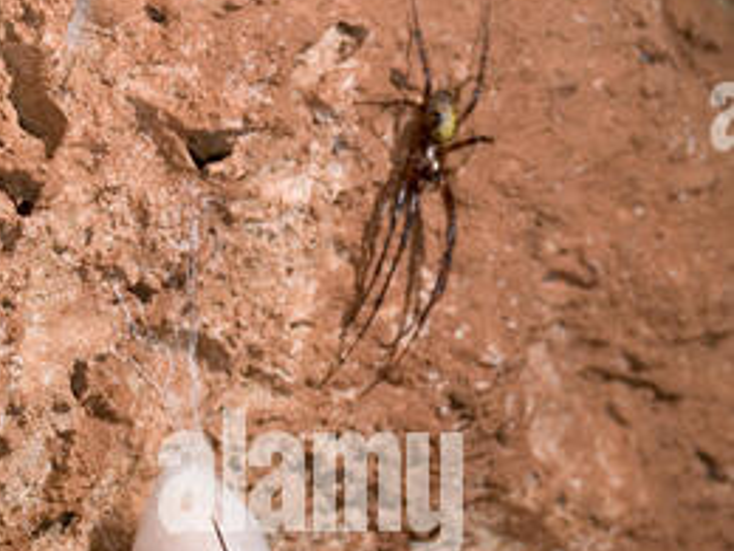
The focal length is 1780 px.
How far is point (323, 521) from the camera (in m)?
0.272
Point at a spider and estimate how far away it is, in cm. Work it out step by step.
Location: (407, 202)
Edges: (371, 385), (484, 12)
Size in the image = sqrt((484 - 371)^2 + (385 - 12)^2) = 390 px
True size: about 5.9 cm
Distance = focal length * true size / size in the image = 1780 * 5.9 / 390 = 26.9 cm
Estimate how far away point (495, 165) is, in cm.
27.7
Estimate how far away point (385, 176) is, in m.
0.267
